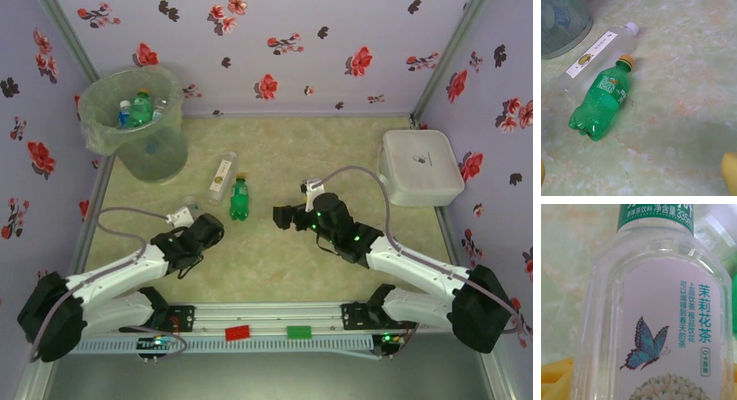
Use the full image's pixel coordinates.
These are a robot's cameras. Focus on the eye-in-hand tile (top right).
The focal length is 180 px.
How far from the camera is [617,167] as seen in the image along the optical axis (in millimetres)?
264

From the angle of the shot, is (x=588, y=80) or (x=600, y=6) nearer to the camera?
(x=588, y=80)

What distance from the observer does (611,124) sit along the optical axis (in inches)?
12.10

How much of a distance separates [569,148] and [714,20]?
1.234 feet

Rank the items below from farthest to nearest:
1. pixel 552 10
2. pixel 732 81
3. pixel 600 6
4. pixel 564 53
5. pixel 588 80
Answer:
pixel 600 6 → pixel 564 53 → pixel 552 10 → pixel 588 80 → pixel 732 81

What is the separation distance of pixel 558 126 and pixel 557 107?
5.1 cm

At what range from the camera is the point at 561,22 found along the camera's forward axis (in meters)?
0.422

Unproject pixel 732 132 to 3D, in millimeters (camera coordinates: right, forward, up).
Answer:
(124, 243, -46)

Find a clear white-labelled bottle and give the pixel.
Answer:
(595, 59)

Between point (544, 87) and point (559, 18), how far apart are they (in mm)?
172

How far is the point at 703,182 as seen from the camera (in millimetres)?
222

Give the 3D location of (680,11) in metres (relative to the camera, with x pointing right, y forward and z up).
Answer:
(0.098, 0.417, 0.203)

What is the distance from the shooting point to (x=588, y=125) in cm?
25.9

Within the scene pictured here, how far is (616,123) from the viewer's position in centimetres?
30.6

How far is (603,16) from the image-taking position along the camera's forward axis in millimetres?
519

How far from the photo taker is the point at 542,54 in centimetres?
47.3

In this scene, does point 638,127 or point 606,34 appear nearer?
point 638,127

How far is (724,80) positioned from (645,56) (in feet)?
0.518

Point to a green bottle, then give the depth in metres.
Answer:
(601, 103), 0.272 metres
